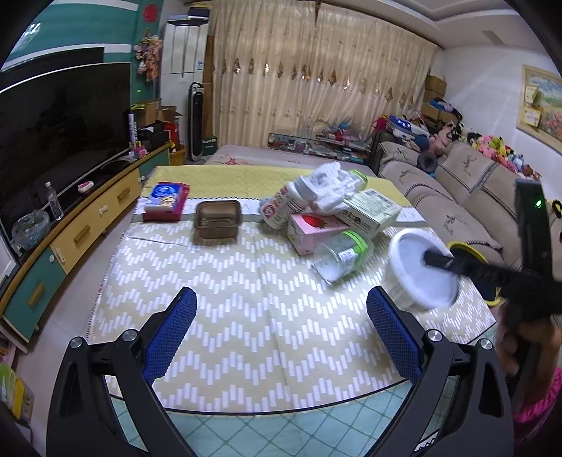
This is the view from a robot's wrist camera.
<question>Point (109, 161) or point (188, 90), farther from camera?</question>
<answer>point (188, 90)</answer>
<question>Point (426, 208) or point (394, 179), farther from camera?</question>
<answer>point (394, 179)</answer>
<question>Point (158, 146) or point (282, 223), farther from camera?</question>
<answer>point (158, 146)</answer>
<question>In this picture, how far from the camera is point (461, 191)?</question>
<answer>around 4.6 feet</answer>
<question>I want to know how far point (188, 90) is from point (394, 179).</question>
<answer>around 7.8 feet</answer>
<question>Please estimate how far point (426, 208) lies from point (109, 161).</question>
<answer>around 8.2 feet</answer>
